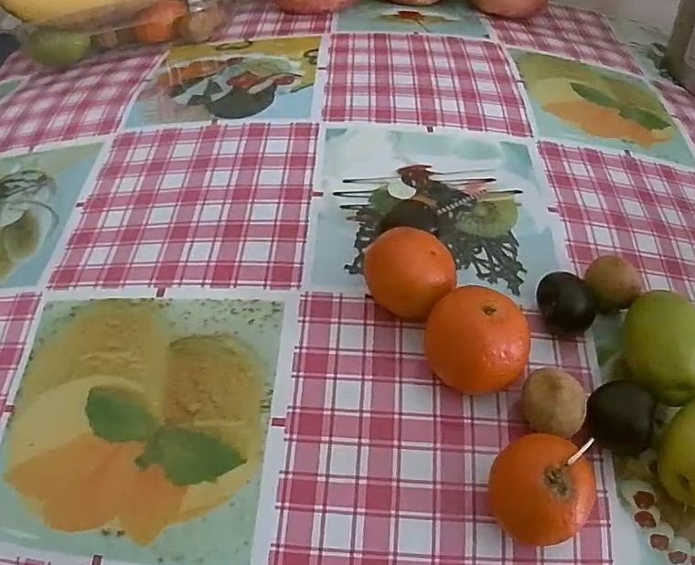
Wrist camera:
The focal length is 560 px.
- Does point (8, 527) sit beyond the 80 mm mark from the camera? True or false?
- true
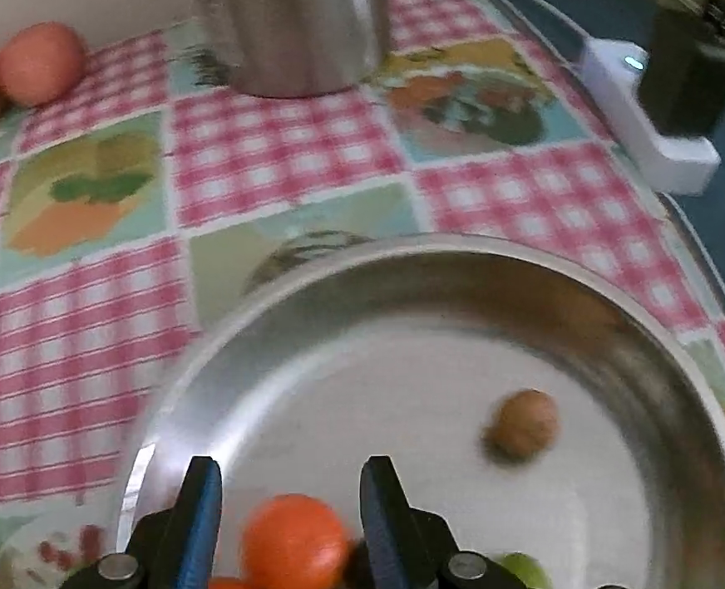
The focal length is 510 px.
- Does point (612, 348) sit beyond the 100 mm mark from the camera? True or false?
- true
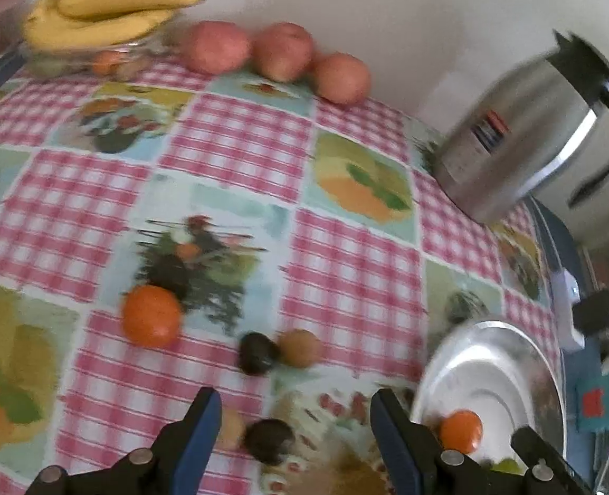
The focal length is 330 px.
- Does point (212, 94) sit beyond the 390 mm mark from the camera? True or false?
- false
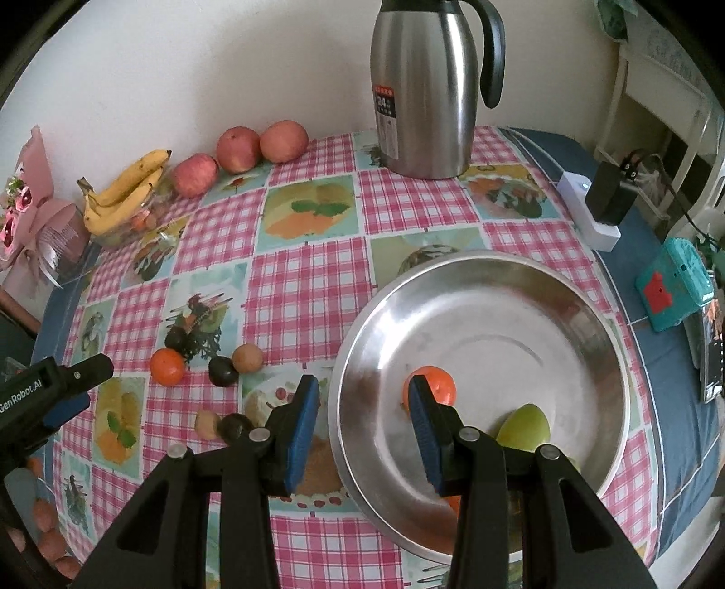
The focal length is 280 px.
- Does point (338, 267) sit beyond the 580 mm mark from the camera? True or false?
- false
